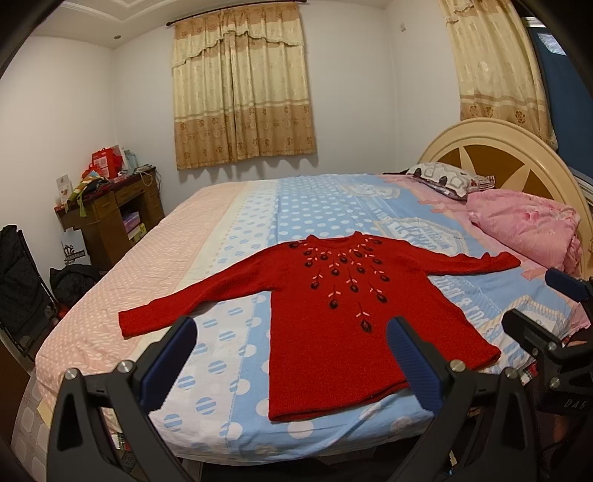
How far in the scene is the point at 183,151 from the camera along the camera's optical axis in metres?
2.085

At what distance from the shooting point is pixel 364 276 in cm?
50.6

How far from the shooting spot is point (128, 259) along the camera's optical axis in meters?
0.663

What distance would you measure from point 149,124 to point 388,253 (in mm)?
2753

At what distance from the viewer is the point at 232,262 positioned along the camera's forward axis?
0.613m

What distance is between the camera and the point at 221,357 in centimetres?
33.6

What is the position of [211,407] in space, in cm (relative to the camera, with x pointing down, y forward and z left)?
(22.0, 25.4, 11.2)

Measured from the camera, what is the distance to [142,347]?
0.337 meters

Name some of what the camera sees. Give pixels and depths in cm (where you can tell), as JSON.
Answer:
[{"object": "pink quilt", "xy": [526, 226]}, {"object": "bed", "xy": [237, 237], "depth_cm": 74.8}, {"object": "cluttered wooden desk", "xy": [111, 211], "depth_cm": 143.4}, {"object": "small red knitted sweater", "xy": [333, 319], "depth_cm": 39.5}, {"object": "patterned pillow", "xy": [441, 178], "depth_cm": 109.2}, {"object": "headboard", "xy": [492, 148]}]

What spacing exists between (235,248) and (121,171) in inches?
87.68

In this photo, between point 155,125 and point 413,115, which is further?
point 155,125

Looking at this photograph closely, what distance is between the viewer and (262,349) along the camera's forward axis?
35.0 centimetres

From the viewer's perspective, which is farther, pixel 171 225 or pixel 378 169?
pixel 378 169

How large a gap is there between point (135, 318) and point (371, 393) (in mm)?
475

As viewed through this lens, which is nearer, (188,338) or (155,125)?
(188,338)

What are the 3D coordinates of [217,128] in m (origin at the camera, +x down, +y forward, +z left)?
(-1.291, 1.997, 0.752)

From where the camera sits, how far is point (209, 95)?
1820mm

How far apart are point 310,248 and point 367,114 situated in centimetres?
216.4
